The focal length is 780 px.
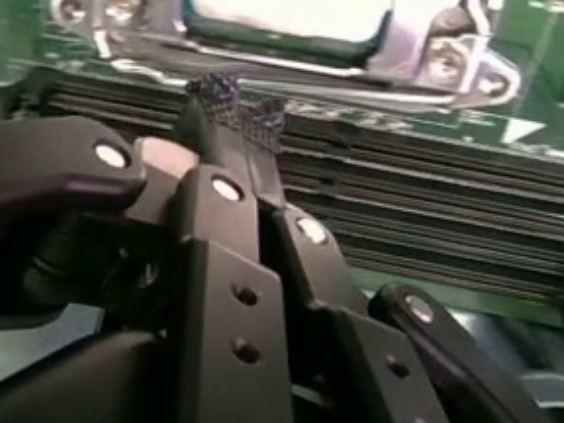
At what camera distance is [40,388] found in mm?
73

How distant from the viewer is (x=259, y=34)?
16.4cm

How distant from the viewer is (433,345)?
0.380ft

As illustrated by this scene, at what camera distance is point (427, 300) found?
0.13 metres

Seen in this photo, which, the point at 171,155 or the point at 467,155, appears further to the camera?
the point at 467,155

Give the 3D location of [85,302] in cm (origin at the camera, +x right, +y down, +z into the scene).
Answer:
(-2.8, 1.3, 10.8)

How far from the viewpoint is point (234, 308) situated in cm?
8.9

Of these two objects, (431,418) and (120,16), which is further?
(120,16)

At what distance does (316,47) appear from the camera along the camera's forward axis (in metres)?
0.17

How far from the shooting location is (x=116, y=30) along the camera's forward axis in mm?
168

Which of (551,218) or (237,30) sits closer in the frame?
(237,30)

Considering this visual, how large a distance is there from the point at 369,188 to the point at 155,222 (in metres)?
0.09

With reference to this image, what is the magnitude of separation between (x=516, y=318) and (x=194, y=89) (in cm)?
10.6

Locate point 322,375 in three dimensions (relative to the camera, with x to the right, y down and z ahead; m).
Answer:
(0.005, 0.020, 0.100)

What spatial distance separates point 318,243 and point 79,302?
39 mm

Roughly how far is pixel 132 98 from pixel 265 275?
3.66 inches

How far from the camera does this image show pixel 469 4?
16.0cm

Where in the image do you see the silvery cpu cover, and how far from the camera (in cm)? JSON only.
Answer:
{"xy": [320, 63], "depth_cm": 16.8}
